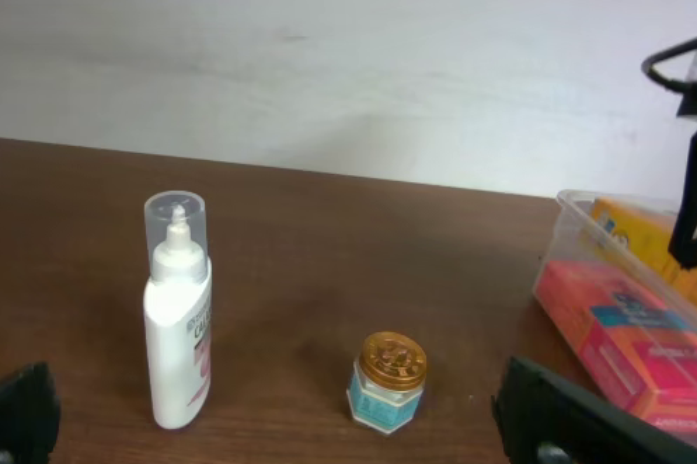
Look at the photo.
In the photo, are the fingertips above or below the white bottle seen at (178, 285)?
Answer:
Below.
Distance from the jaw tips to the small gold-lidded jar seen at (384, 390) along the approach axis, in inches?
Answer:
Approx. 4.8 in.
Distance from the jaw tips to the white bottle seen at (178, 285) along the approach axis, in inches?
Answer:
Approx. 4.7 in.
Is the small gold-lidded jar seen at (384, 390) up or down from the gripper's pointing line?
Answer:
Down.
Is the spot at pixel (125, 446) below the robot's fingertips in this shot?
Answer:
Yes.
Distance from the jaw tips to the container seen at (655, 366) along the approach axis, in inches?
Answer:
Approx. 5.9 in.
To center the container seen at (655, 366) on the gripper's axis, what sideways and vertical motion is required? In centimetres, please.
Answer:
Right: 24.1 cm, down: 13.9 cm.
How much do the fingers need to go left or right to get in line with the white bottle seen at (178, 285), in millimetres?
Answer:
Left: 51 mm.
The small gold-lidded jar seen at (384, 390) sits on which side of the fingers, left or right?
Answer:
Right.
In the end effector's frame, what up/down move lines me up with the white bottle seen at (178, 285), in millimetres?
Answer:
Down: 55 mm.
